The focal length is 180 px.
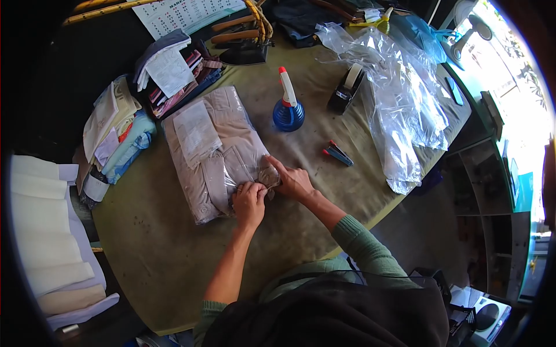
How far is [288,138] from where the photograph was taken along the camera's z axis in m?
0.493

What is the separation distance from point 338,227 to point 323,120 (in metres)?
0.315

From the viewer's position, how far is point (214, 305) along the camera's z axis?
25.2 centimetres

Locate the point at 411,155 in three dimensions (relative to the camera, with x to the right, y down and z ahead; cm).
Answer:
(39.7, -8.9, 45.1)

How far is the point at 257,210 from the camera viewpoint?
39.5cm

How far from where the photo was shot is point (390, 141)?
470mm

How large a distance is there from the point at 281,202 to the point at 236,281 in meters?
0.239

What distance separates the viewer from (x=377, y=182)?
471mm

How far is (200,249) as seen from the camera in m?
0.453

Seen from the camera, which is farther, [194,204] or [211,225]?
[211,225]

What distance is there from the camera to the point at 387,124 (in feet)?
1.514

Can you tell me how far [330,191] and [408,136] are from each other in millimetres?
328

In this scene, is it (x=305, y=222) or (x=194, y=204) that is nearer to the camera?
(x=194, y=204)

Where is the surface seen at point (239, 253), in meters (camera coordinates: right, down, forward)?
(-0.091, 0.144, 0.340)

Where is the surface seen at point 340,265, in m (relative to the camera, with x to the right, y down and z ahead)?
(0.155, 0.223, 0.435)

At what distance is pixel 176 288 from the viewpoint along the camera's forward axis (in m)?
0.427

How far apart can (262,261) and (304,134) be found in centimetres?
37.3

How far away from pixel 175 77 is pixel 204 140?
0.241m

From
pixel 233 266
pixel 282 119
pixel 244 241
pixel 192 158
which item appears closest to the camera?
pixel 233 266

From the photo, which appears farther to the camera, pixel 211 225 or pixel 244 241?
pixel 211 225

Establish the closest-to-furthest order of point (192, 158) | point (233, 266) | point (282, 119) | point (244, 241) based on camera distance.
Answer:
point (233, 266) < point (244, 241) < point (192, 158) < point (282, 119)

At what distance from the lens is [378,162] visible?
1.556 ft

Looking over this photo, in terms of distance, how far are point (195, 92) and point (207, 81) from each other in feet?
0.186
